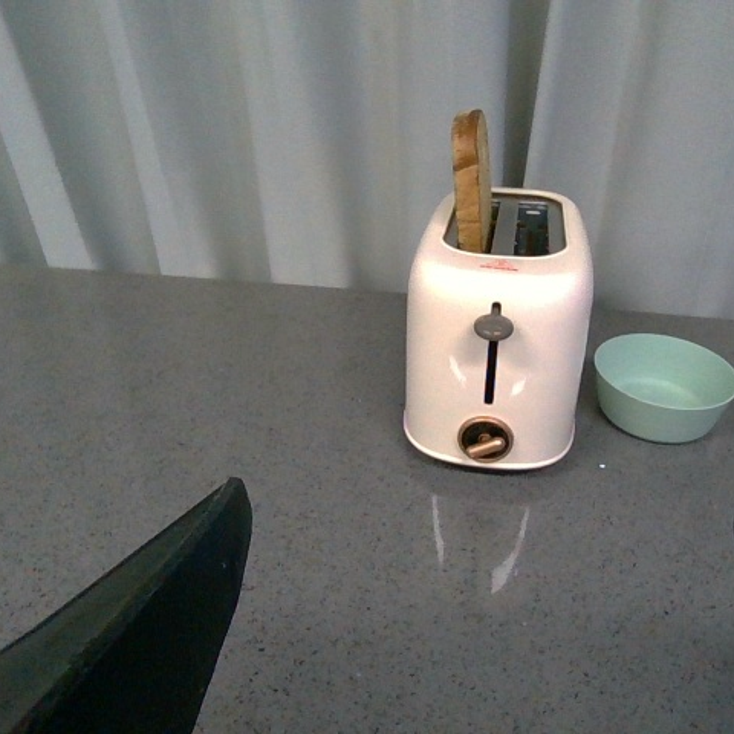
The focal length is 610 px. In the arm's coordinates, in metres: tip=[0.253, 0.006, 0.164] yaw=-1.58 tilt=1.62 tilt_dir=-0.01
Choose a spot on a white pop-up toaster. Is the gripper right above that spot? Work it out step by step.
White pop-up toaster: pixel (500, 317)
Going straight down, the gripper lands: below the image
Error right in the image: about 0.035 m
Error up in the image: about 0.260 m
Image right, in the arm's axes = (cos(yaw), sin(yaw)) = (cos(-1.58), sin(-1.58)) = (-0.009, -1.000)
Image up, in the arm's axes = (-sin(yaw), cos(yaw)) = (1.000, -0.009)
Move = error right * image right + error up * image up = 0.035 * (-0.009, -1.000) + 0.260 * (1.000, -0.009) = (0.260, -0.037) m
New position = tip + move = (0.253, 0.006) + (0.260, -0.037) = (0.513, -0.031) m
Distance to move = sqrt(0.260^2 + (-0.037)^2) = 0.263 m
Lined up (within 0.02 m)? 0.263 >= 0.02, so no
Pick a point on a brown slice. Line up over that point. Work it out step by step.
Brown slice: pixel (470, 130)
Going straight down, the gripper lands: below the image
Error right in the image: about 0.017 m
Error up in the image: about 0.366 m
Image right, in the arm's axes = (cos(yaw), sin(yaw)) = (cos(-1.58), sin(-1.58)) = (-0.009, -1.000)
Image up, in the arm's axes = (-sin(yaw), cos(yaw)) = (1.000, -0.009)
Move = error right * image right + error up * image up = 0.017 * (-0.009, -1.000) + 0.366 * (1.000, -0.009) = (0.366, -0.020) m
New position = tip + move = (0.253, 0.006) + (0.366, -0.020) = (0.619, -0.014) m
Distance to move = sqrt(0.366^2 + (-0.020)^2) = 0.367 m
Lined up to begin with (within 0.02 m)? 0.367 >= 0.02, so no
